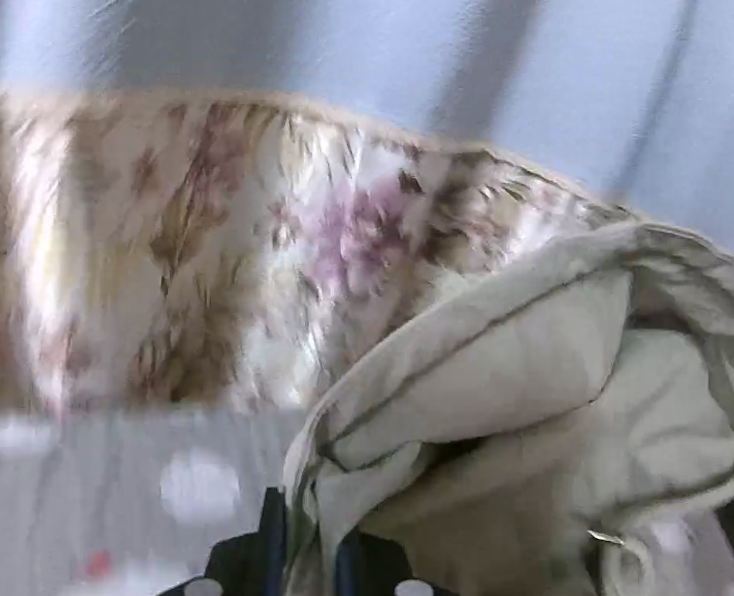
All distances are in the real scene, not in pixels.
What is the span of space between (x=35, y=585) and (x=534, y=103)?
2.012ft

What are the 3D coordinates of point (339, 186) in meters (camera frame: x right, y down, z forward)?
(-0.023, -0.099, 0.413)

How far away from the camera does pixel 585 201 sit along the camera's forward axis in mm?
498

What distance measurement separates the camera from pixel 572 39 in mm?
420

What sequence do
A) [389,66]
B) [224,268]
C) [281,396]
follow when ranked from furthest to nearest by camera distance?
[281,396] > [224,268] > [389,66]

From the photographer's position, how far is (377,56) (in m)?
0.350

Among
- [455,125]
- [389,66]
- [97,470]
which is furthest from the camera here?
[455,125]

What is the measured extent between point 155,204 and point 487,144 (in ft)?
1.135

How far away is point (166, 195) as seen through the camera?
33.0cm

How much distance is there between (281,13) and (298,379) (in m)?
0.376

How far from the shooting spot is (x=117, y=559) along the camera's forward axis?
0.814 ft

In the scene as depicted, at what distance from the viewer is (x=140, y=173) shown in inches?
11.27

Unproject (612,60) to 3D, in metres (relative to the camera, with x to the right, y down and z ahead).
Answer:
(0.268, -0.263, 0.418)

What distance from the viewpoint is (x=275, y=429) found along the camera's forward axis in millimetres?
395

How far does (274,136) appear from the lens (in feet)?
1.304

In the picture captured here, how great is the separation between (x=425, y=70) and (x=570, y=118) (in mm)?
204

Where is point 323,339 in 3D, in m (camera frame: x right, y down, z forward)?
(-0.045, 0.043, 0.493)

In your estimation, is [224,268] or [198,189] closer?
[198,189]

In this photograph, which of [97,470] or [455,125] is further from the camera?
[455,125]

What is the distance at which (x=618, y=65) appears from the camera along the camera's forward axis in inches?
16.46

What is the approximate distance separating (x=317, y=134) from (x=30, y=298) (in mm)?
270

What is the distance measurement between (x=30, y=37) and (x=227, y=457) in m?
0.345
